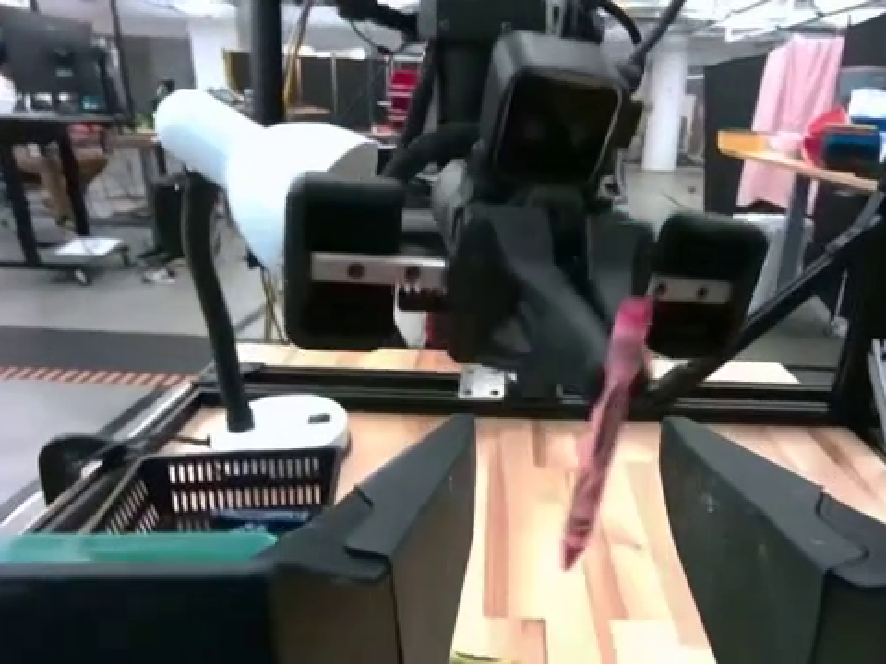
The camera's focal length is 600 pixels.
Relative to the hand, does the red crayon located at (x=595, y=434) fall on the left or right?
right
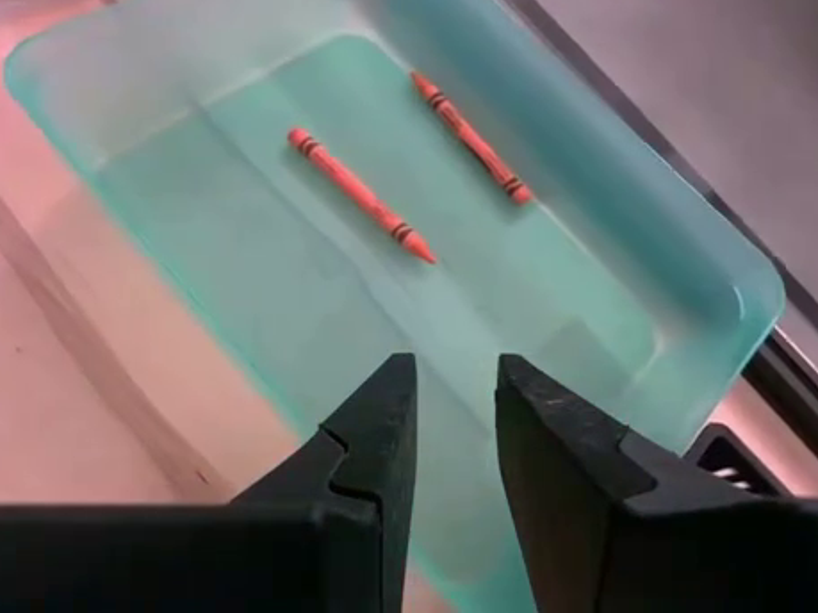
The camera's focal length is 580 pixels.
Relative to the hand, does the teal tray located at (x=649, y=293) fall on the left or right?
right
